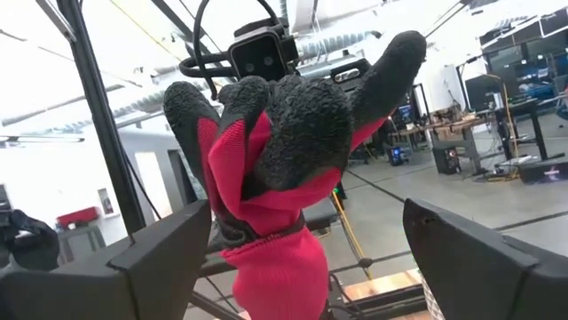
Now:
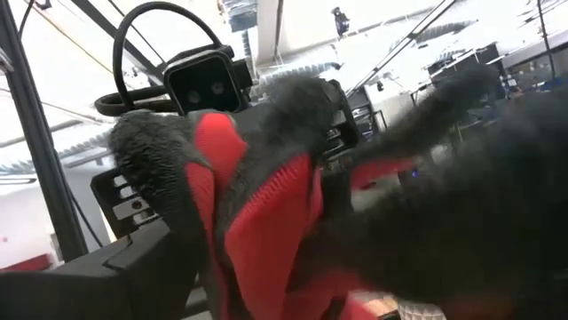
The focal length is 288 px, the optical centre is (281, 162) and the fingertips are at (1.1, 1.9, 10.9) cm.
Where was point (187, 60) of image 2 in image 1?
[246, 38]
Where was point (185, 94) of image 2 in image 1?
[244, 65]
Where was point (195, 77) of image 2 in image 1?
[251, 52]
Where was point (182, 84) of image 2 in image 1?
[241, 57]
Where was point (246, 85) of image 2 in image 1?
[292, 58]
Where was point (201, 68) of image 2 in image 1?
[256, 45]
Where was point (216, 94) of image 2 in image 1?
[266, 65]
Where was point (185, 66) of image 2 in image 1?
[244, 42]
